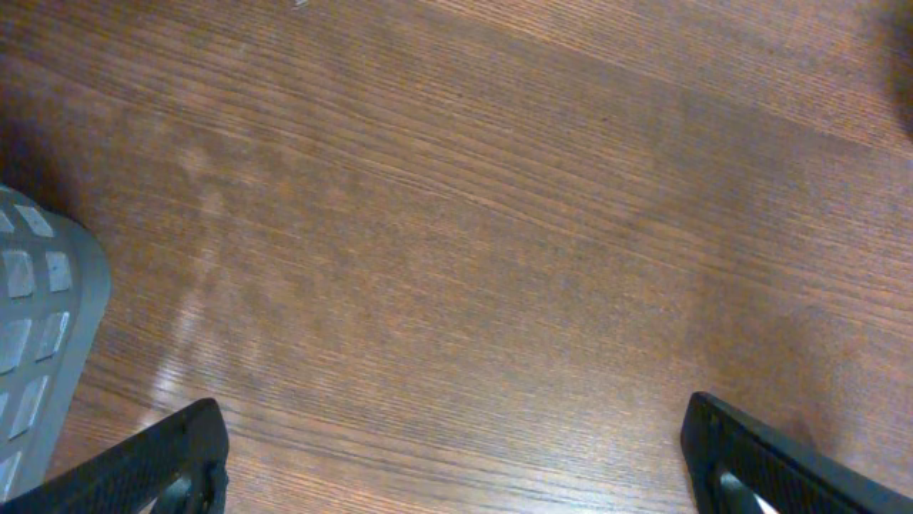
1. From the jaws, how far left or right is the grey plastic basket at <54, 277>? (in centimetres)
left: 17.7 cm
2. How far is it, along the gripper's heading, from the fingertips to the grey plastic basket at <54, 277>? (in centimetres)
10.7 cm
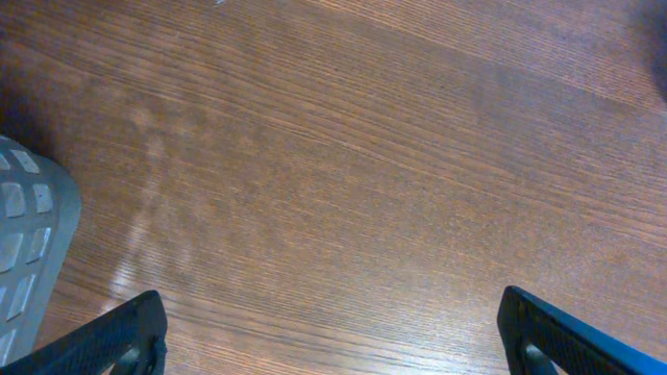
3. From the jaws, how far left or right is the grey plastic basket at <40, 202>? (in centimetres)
left: 17.7 cm
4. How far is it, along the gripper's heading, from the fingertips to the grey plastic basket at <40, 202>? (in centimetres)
10.6 cm
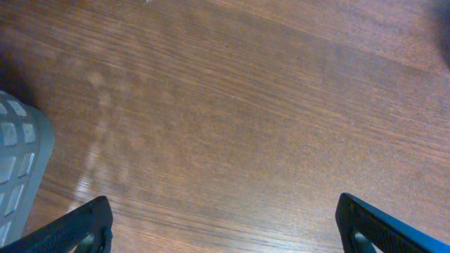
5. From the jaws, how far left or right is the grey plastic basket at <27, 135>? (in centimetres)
left: 17.7 cm
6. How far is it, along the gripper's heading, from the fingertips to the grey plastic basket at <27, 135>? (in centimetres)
10.7 cm
